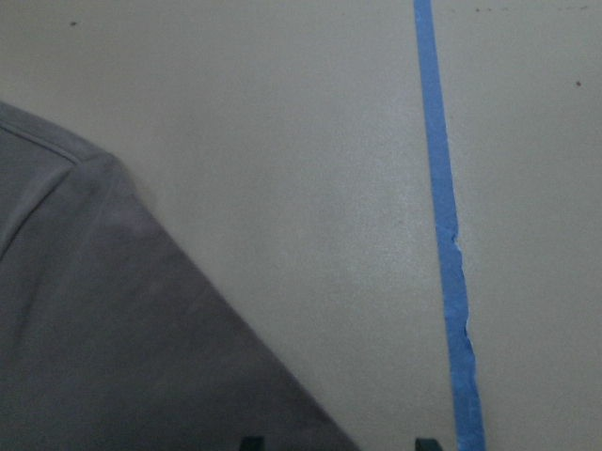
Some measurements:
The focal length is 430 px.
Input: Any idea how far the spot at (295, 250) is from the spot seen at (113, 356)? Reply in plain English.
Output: Taking depth into account, the spot at (295, 250) and the spot seen at (113, 356) are 0.088 m apart.
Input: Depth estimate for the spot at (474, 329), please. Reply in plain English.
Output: The camera is separated from the spot at (474, 329) by 0.177 m.
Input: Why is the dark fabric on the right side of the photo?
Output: The dark fabric is actually on the left side of the photo, not the right.
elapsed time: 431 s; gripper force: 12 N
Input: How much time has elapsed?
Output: 431 s
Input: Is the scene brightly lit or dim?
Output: The scene is dim, with muted, low light.
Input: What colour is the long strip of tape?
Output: Blue
